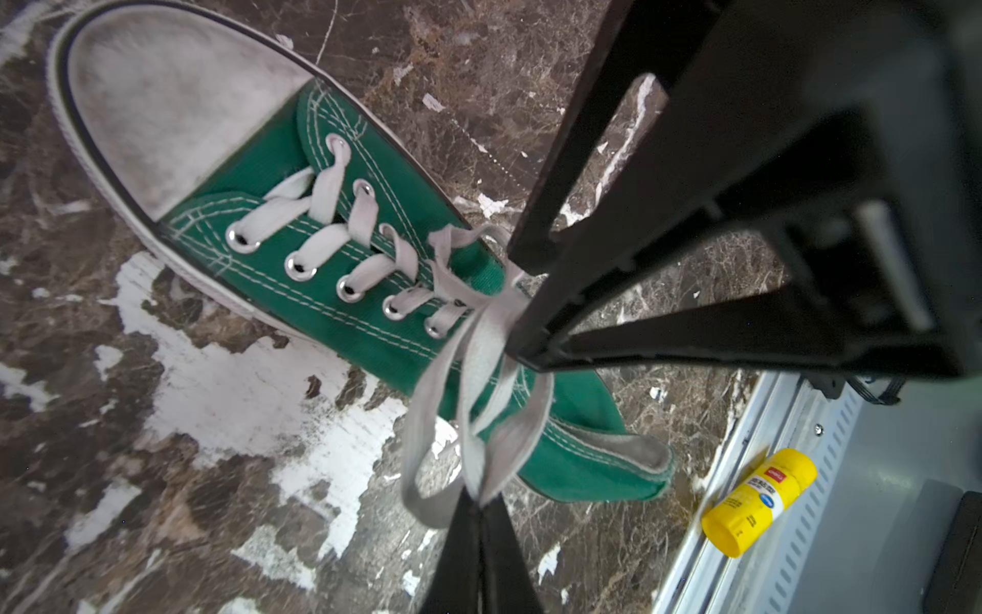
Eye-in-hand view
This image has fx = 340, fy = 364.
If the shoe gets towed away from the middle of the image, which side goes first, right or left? left
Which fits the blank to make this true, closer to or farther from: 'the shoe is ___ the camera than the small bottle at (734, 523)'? closer to
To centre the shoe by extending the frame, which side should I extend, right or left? left
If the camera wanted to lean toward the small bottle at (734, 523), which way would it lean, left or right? right
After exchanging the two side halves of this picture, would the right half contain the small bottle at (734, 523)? no
